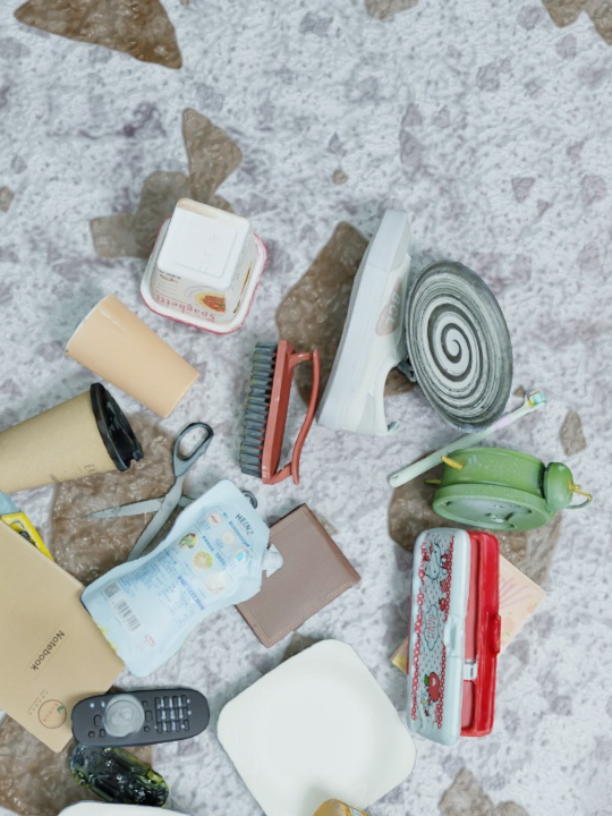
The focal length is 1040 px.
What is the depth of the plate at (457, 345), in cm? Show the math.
Opposite edges: (442, 260), (474, 430)
True size parallel to the image plane ≈ 17.7 cm
Size in the image = sqrt((474 - 442)^2 + (430 - 260)^2) = 173 px
Distance from the camera = focal length * true size / size in the image = 1040 * 17.7 / 173 = 106.4 cm
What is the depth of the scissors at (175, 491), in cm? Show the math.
Opposite edges: (97, 519), (205, 422)
True size parallel to the image plane ≈ 14.8 cm
Size in the image = sqrt((205 - 97)^2 + (519 - 422)^2) = 145 px
Distance from the camera = focal length * true size / size in the image = 1040 * 14.8 / 145 = 106.2 cm
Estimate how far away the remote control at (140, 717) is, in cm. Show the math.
Opposite edges: (71, 725), (210, 711)
True size parallel to the image plane ≈ 13.7 cm
Size in the image = sqrt((210 - 71)^2 + (725 - 711)^2) = 140 px
Distance from the camera = focal length * true size / size in the image = 1040 * 13.7 / 140 = 101.8 cm
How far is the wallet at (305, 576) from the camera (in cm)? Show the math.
Opposite edges: (237, 611), (333, 539)
True size parallel to the image plane ≈ 12.2 cm
Size in the image = sqrt((333 - 237)^2 + (611 - 539)^2) = 120 px
Distance from the camera = focal length * true size / size in the image = 1040 * 12.2 / 120 = 105.7 cm
